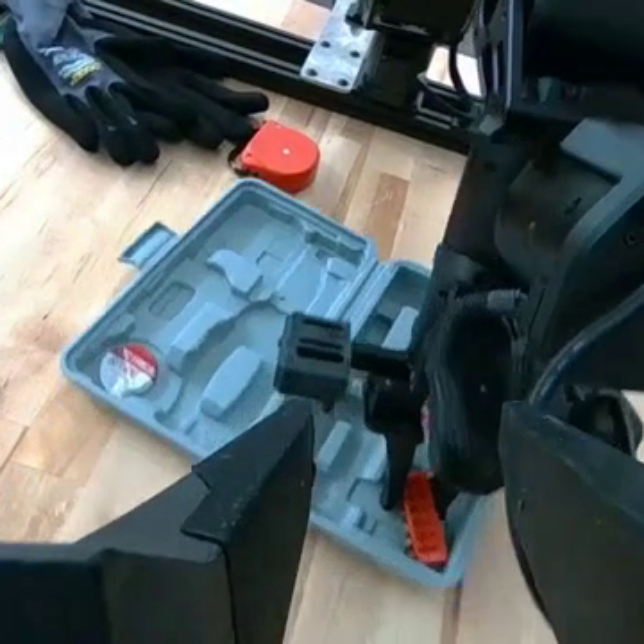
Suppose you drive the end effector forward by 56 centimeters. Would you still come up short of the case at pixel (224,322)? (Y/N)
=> N
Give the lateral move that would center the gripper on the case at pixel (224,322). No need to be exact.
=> In the left-right direction, the case at pixel (224,322) is displaced from the claw by 10 centimeters to the left.
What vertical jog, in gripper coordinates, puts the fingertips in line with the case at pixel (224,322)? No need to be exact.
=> The TCP, moving up or down in gripper coordinates to center on the case at pixel (224,322), needs to go 7 centimeters down.
